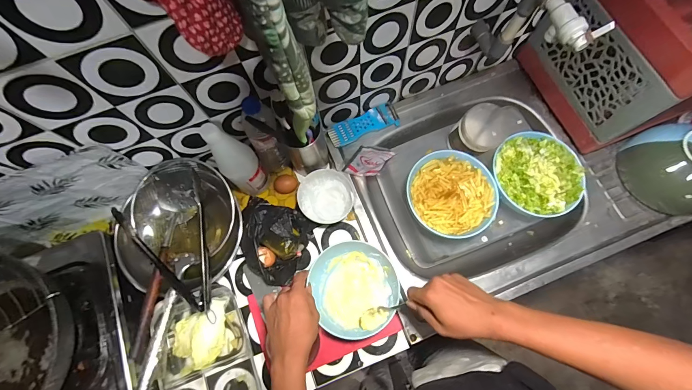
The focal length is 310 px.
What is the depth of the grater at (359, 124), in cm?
74.2
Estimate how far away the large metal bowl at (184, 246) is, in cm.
63.1
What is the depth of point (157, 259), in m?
0.57
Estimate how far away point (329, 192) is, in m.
0.66
